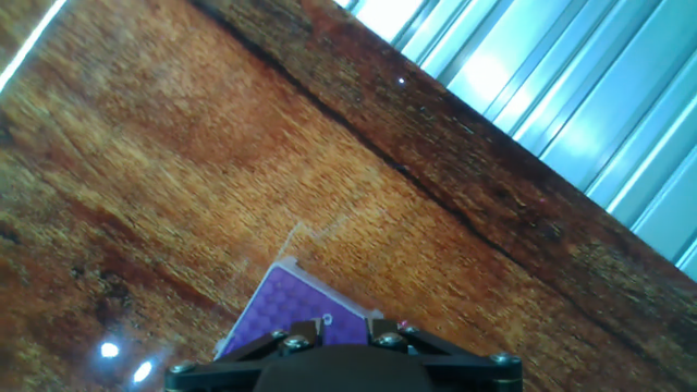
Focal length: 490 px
> Range to the surface at <448, 295>?
33.8 centimeters
> Let me know the depth of the surface at <363, 301>.
33.9 centimeters
> please estimate depth for the surface at <380, 192>
33.9 centimeters
> What is the distance between the surface at <363, 301> and the surface at <543, 22>, measured point to point?
22.8 centimeters
> Guess how far the surface at <10, 144> is from the lens.
34.7 centimeters
> Estimate, in the real 3D scene, the distance from the surface at <380, 192> to the surface at <448, 295>.
8.5 centimeters
